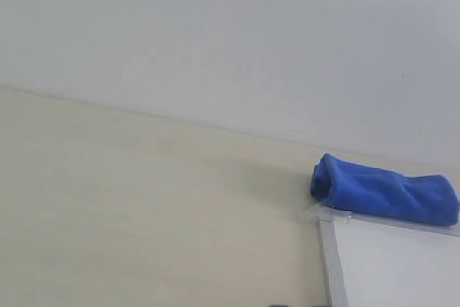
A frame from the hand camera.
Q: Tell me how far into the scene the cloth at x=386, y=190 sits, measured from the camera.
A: 56.3cm
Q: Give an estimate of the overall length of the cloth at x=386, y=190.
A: 15.7cm
